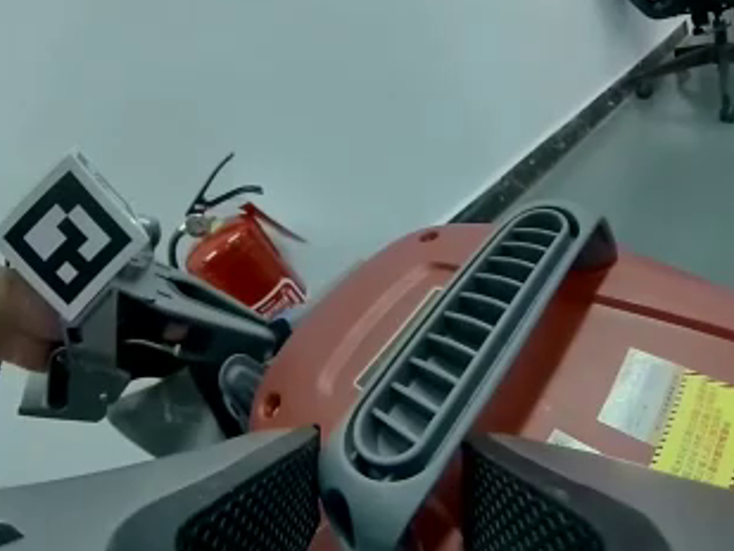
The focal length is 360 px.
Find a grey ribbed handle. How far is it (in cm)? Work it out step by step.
Position in the image: (462, 319)
Edge pixels: (388, 347), (487, 403)
Size in pixels = sqrt((487 - 388)^2 + (403 - 347)^2) = 114 px
Physical size ≈ 3.2 cm
Distance = focal length * physical size / size in pixels = 360 * 3.2 / 114 = 10.1 cm
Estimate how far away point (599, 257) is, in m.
0.131
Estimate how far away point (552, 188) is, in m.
0.970
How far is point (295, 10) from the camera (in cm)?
53.7
